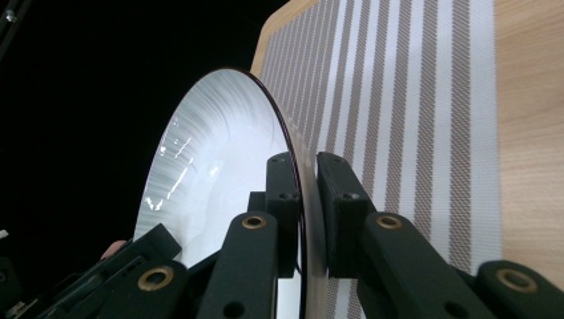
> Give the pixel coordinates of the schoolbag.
I can't find the schoolbag in this picture.
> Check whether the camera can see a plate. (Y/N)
Y
